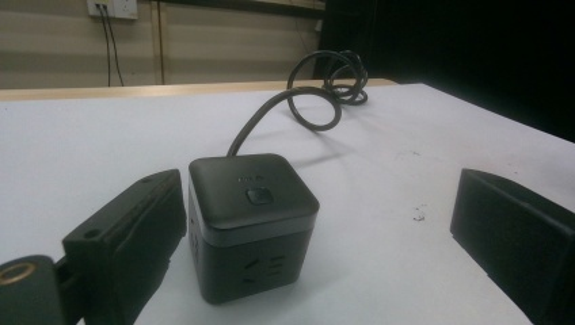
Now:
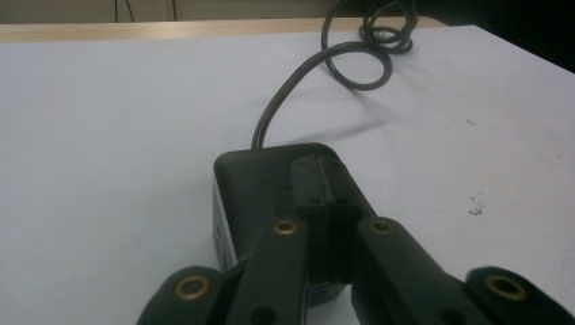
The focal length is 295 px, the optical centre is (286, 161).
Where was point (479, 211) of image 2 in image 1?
[422, 218]
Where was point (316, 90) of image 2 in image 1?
[282, 131]
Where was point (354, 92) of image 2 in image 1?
[316, 133]
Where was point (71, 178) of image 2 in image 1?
[66, 198]
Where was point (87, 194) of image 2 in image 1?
[80, 209]
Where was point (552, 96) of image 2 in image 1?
[486, 134]
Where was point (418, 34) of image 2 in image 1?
[373, 91]
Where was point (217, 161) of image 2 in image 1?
[191, 164]
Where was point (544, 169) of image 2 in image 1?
hidden
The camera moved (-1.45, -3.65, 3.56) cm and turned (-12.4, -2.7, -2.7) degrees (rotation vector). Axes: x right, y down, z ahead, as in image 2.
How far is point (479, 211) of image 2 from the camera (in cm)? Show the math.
In image 1: (422, 218)
Lens distortion: small
With the camera's turn undone = (422, 218) rotated by (12.4, 2.7, 2.7) degrees = (435, 161)
Parallax in y = 161 − 211 = -50 px
Pixels from centre = 161 − 161 = 0 px
Depth = (focal length × move down − pixels from centre × move ahead) / parallax = (295 × (-3.65) − 0 × 3.56) / (-50) = (-1076.75 − 0) / (-50) = -1076.75 / (-50) = 21.5 cm
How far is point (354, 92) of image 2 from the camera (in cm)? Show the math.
In image 1: (316, 133)
Lens distortion: small
With the camera's turn undone = (316, 133) rotated by (12.4, 2.7, 2.7) degrees = (335, 68)
Parallax in y = 68 − 92 = -24 px
Pixels from centre = 68 − 161 = -93 px
Depth = (focal length × move down − pixels from centre × move ahead) / parallax = (295 × (-3.65) − (-93) × 3.56) / (-24) = (-1076.75 − (-331.08)) / (-24) = -745.67 / (-24) = 31.1 cm
